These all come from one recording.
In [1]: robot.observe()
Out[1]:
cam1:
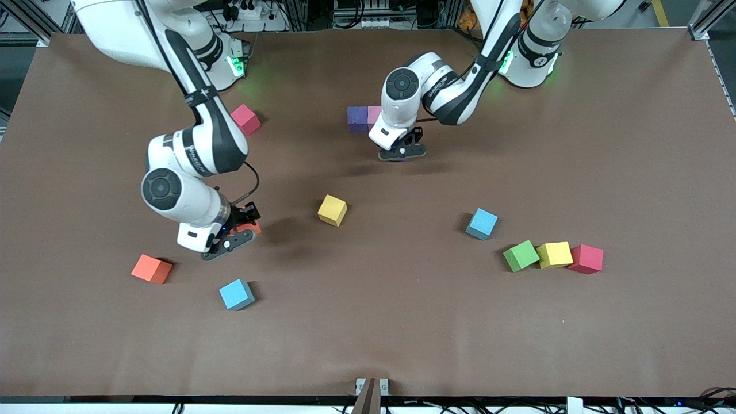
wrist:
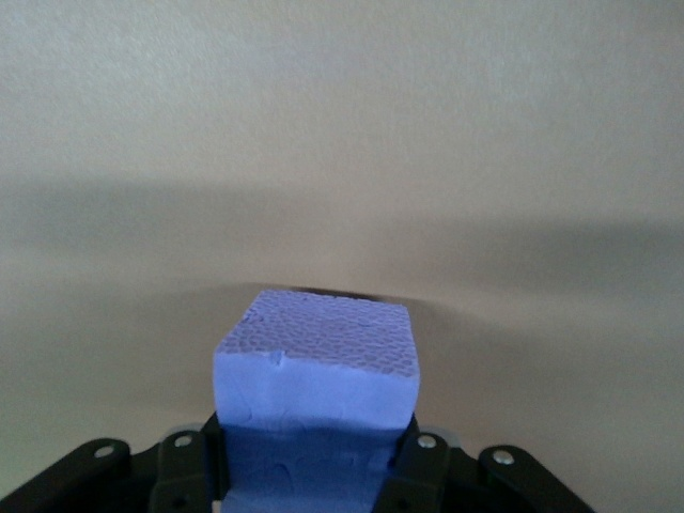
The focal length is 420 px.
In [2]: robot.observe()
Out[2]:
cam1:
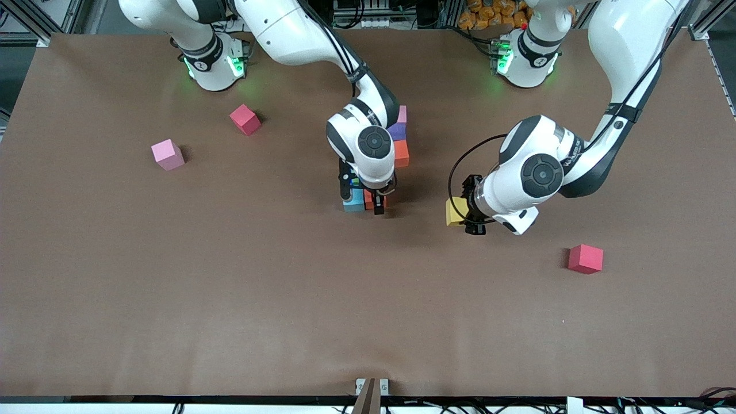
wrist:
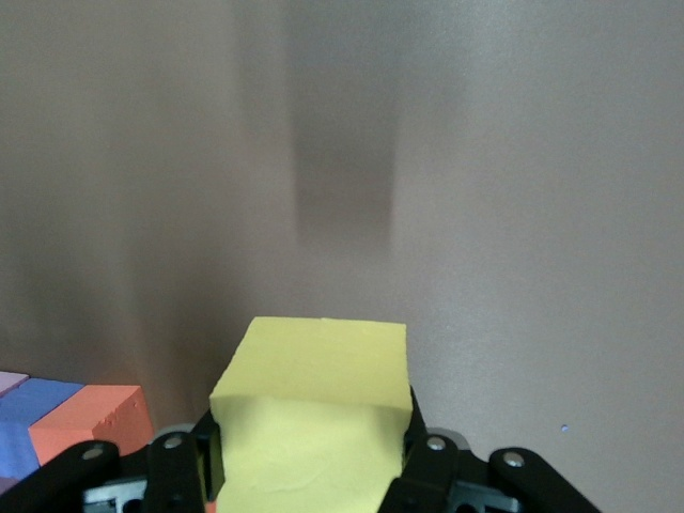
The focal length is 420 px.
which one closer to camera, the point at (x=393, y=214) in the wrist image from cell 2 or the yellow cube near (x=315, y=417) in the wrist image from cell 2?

the yellow cube near (x=315, y=417) in the wrist image from cell 2

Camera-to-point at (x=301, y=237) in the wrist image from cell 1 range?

182 mm

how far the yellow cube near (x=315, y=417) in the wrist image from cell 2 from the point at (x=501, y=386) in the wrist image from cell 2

226 mm

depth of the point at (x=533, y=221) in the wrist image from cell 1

176 mm

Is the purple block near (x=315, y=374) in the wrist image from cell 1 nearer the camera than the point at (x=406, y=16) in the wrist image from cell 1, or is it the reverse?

the purple block near (x=315, y=374) in the wrist image from cell 1

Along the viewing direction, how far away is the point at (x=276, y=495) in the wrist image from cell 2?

131 mm

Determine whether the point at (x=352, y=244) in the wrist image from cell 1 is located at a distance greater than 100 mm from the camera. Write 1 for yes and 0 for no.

1

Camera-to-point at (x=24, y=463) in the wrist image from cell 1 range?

223 mm

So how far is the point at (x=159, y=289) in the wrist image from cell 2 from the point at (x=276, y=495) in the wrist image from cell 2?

251 mm

